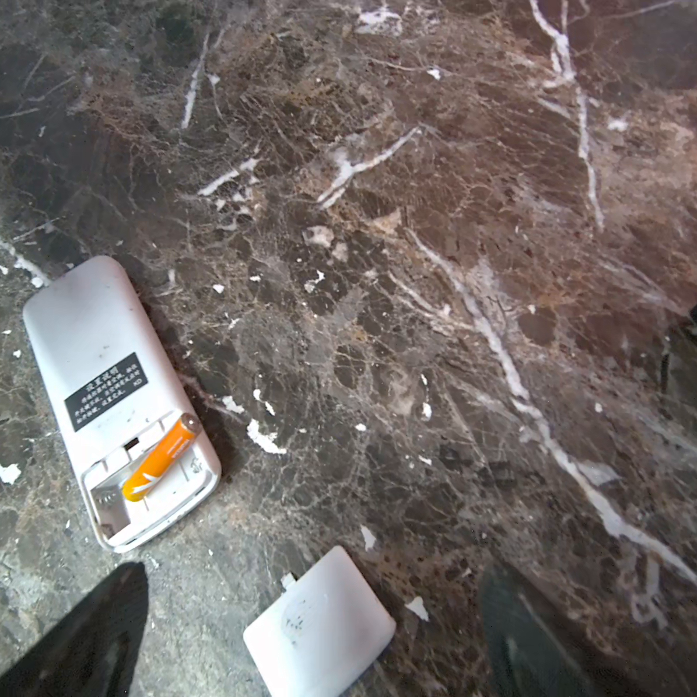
| forward gripper travel left to the small white battery cover near (324, 630) | 2.5cm |
| the orange battery near (184, 430) approach depth from the gripper tips | 6.8cm |
| the orange battery near (184, 430) left-right relation to gripper | left |
| finger alignment to the small white battery cover near (324, 630) | right by 0.6cm; down by 5.9cm |
